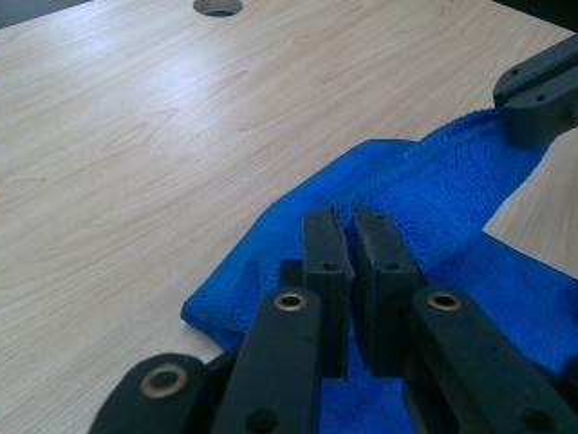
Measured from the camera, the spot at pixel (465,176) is 124 mm away.
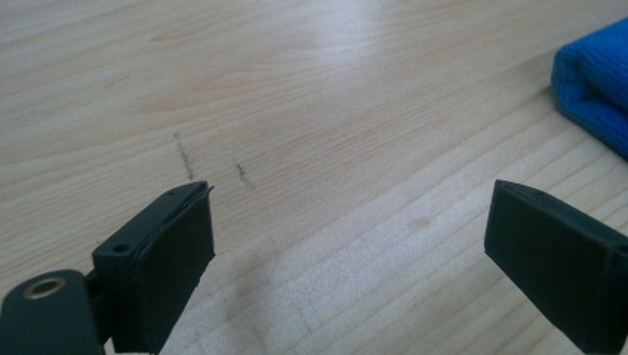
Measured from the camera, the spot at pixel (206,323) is 113 mm away.
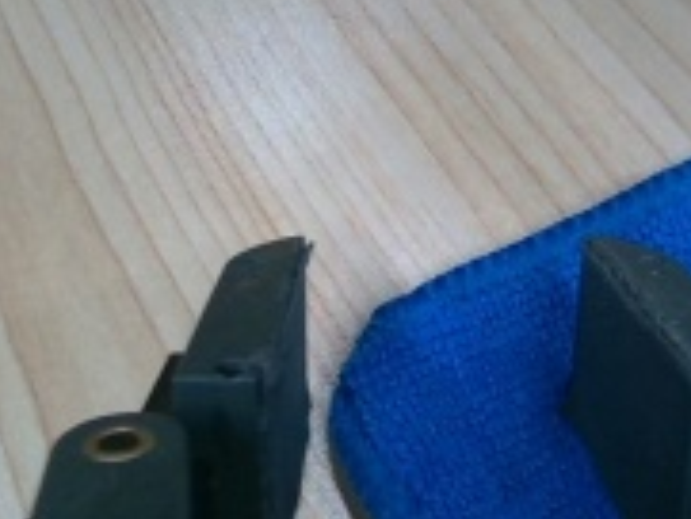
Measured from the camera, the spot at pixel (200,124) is 132 mm away.
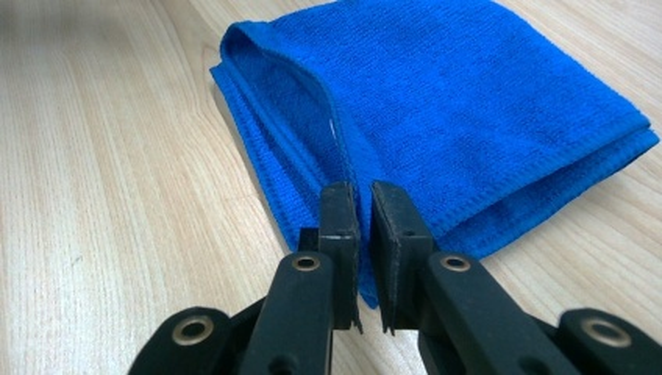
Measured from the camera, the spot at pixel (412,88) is 156 mm away.
